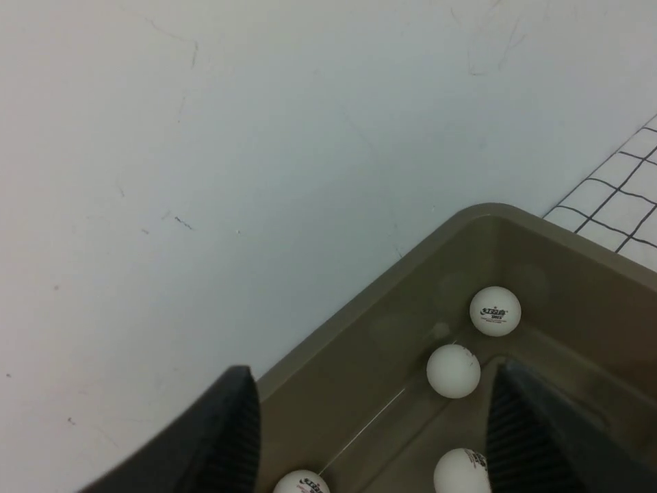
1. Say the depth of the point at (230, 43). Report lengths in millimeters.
Maybe 288 millimeters.
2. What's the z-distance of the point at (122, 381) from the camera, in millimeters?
It's roughly 344 millimeters from the lens.
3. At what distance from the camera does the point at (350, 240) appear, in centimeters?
It's 41.0 centimeters away.
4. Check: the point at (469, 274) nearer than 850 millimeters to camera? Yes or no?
yes
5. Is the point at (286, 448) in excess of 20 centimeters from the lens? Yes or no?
yes
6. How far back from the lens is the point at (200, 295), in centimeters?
It's about 35.0 centimeters away.
